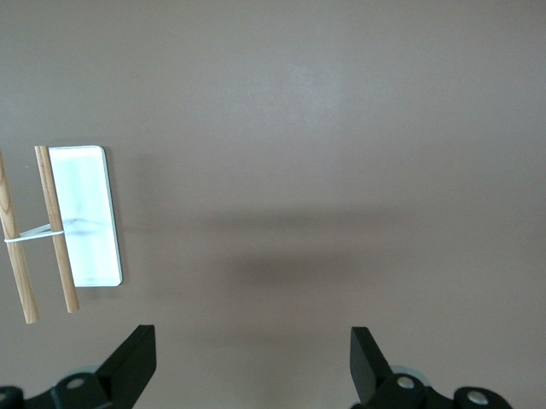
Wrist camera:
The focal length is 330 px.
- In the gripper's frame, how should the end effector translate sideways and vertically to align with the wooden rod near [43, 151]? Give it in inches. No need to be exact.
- Left by 12 inches / up by 4 inches.
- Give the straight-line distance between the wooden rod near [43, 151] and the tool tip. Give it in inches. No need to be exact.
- About 16 inches.
